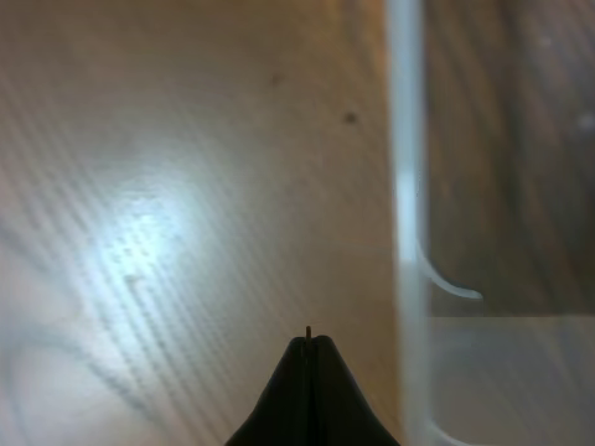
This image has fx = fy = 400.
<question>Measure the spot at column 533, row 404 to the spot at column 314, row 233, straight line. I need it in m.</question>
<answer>0.131</answer>
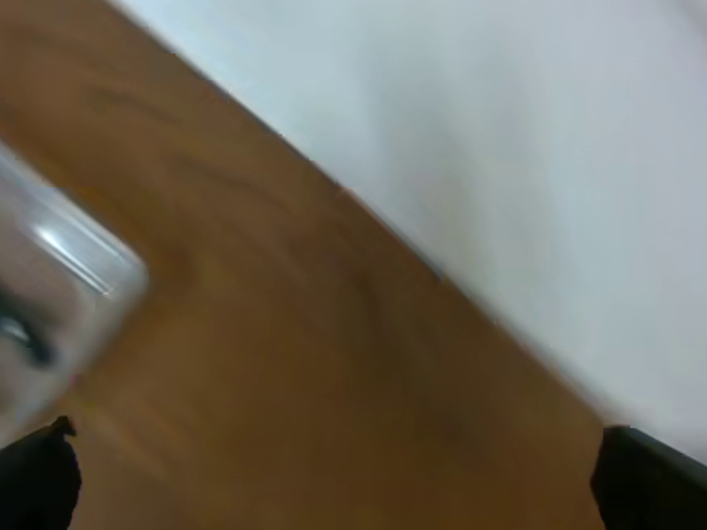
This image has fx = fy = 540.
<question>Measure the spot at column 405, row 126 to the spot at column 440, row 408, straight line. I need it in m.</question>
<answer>0.295</answer>
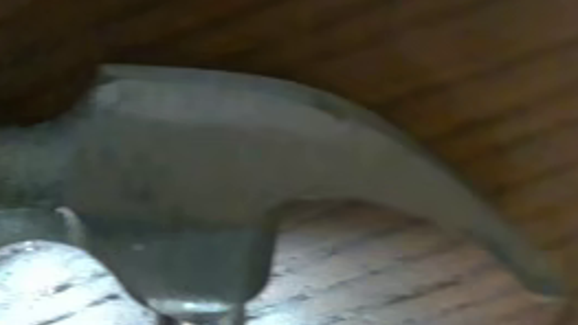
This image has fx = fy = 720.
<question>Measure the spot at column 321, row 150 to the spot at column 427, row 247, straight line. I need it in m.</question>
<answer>0.022</answer>
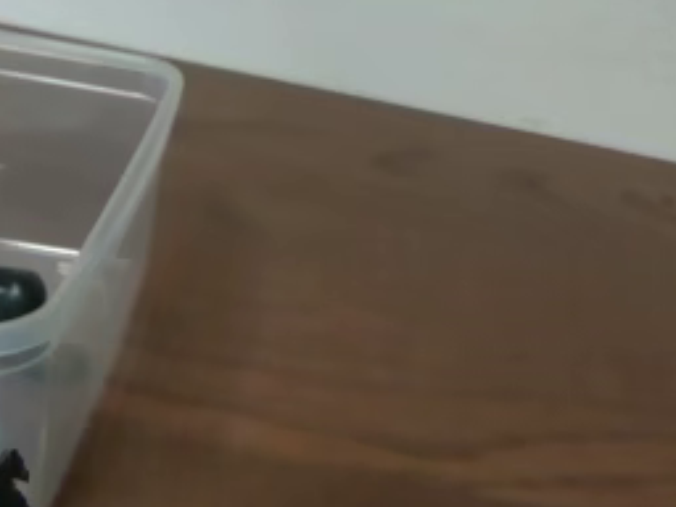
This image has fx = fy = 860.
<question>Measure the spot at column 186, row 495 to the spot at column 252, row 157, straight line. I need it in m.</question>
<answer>0.258</answer>
